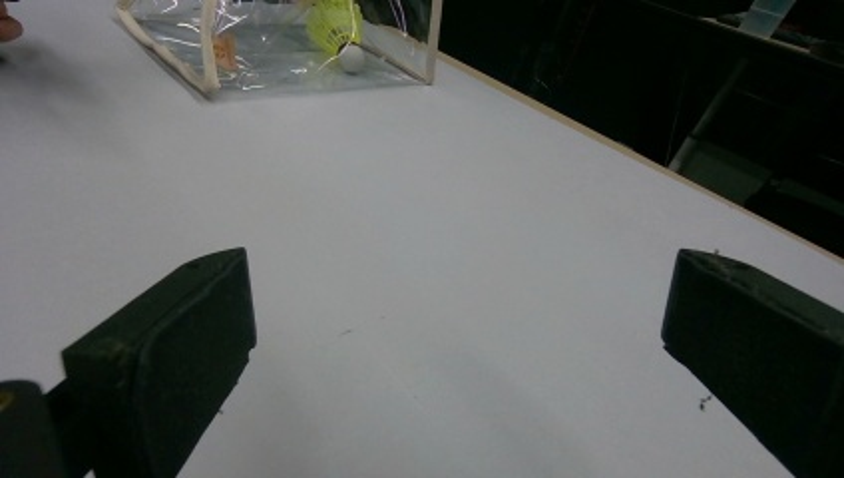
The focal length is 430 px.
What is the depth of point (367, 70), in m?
0.472
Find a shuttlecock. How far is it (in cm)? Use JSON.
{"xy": [333, 24], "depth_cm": 45.7}
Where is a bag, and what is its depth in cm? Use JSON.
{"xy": [269, 46], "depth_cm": 45.1}
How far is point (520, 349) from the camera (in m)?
0.210
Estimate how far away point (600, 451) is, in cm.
17.7
